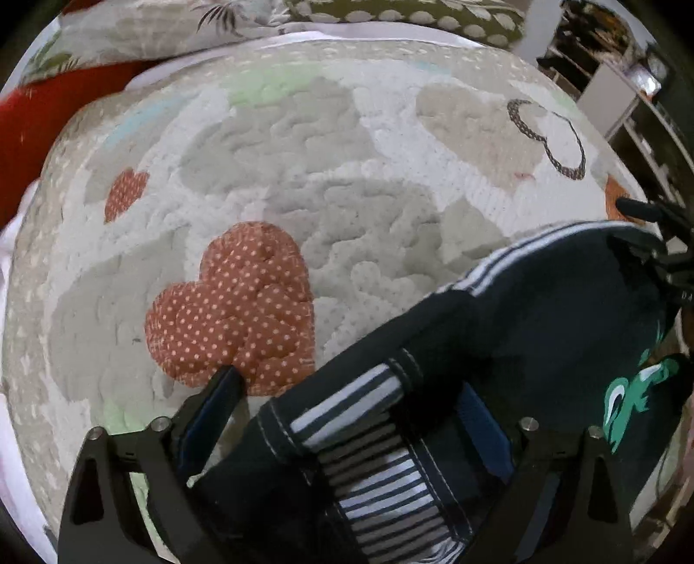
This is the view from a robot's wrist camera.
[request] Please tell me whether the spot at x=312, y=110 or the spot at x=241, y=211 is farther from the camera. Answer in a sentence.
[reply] Measured from the camera, the farther of the spot at x=312, y=110 and the spot at x=241, y=211 is the spot at x=312, y=110.
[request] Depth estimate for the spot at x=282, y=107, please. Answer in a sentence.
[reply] Seen from the camera, the spot at x=282, y=107 lies at a depth of 15.3 centimetres.
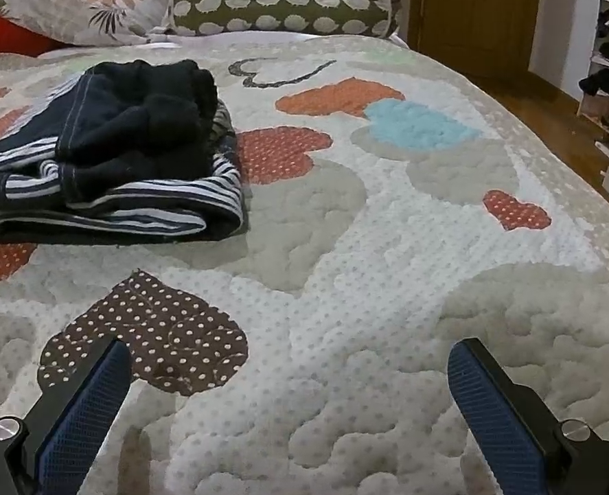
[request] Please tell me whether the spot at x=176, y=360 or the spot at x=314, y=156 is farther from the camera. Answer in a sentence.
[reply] Measured from the camera, the farther of the spot at x=176, y=360 and the spot at x=314, y=156 is the spot at x=314, y=156.
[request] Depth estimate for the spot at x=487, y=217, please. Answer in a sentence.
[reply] Seen from the camera, the spot at x=487, y=217 lies at a depth of 22.4 centimetres.
